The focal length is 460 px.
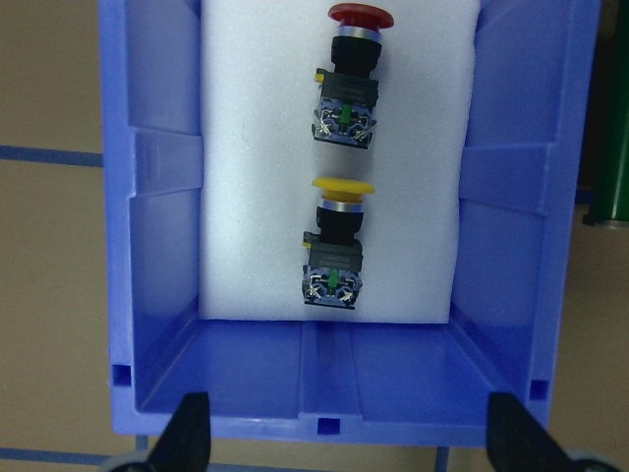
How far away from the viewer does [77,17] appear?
0.308 meters

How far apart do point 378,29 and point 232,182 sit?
12.9 cm

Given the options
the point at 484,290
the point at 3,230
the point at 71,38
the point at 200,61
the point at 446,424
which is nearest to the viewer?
the point at 446,424

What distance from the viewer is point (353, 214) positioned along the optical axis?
0.897 feet

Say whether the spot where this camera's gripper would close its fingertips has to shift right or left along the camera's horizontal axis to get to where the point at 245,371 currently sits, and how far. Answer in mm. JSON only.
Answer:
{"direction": "left", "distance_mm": 52}

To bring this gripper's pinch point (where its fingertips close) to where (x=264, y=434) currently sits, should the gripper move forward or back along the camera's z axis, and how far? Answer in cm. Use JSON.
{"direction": "forward", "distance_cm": 5.2}

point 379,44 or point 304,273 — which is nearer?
point 379,44

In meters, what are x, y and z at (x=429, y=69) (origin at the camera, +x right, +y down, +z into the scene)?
(0.071, -0.106, 0.287)

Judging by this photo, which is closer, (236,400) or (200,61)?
(236,400)

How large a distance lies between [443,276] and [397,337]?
0.052 metres

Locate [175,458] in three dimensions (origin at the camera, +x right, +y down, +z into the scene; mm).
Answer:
(-35, 54, 111)

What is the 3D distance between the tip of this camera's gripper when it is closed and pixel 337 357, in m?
0.110

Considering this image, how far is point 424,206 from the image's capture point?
302 millimetres

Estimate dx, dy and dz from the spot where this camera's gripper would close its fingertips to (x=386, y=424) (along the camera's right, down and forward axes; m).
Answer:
(0.020, 0.029, 0.052)

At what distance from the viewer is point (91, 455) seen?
1.192 feet

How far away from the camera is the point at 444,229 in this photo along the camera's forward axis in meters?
0.304

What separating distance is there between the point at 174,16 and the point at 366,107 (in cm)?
11.4

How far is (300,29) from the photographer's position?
0.283m

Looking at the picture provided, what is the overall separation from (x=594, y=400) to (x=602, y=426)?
0.079 ft

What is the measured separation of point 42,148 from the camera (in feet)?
1.060

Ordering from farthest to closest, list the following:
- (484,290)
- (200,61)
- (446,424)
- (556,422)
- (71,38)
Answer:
(556,422) > (71,38) > (200,61) > (484,290) > (446,424)

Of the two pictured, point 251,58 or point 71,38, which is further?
point 71,38

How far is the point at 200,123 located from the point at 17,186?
15.0 centimetres

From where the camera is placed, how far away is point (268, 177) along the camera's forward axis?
11.75 inches

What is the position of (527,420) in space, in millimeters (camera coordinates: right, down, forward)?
(58, 50, 125)

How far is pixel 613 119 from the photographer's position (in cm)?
26.1

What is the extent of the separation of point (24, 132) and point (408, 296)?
293mm
